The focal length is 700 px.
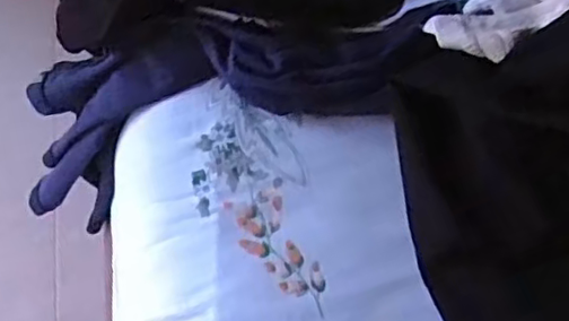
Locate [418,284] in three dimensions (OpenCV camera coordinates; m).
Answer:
(0.094, 0.088, 0.527)

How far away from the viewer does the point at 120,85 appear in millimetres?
599

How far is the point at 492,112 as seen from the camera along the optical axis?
0.531 meters

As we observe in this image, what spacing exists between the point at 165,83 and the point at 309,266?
0.191m

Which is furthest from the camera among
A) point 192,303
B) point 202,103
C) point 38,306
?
point 38,306

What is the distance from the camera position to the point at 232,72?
54.9 cm

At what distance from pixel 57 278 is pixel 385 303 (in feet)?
1.930

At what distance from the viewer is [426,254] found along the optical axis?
53.0 cm

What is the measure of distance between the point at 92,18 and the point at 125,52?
4.1 centimetres

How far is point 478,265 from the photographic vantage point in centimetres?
52.1

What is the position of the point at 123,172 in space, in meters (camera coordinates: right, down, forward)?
(-0.141, 0.011, 0.605)

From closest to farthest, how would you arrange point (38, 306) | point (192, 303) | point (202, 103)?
point (192, 303) → point (202, 103) → point (38, 306)

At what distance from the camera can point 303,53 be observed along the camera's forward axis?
1.843ft

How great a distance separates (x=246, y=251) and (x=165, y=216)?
76 mm

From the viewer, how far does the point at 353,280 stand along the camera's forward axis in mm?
527

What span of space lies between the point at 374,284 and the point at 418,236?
0.155 feet

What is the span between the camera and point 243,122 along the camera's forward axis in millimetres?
576

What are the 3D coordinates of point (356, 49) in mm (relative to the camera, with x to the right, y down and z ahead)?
(55, -87, 561)

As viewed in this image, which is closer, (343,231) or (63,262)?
(343,231)

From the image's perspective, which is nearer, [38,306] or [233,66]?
[233,66]

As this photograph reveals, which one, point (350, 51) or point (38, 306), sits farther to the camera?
point (38, 306)

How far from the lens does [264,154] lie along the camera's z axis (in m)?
0.565

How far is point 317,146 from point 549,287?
191 millimetres
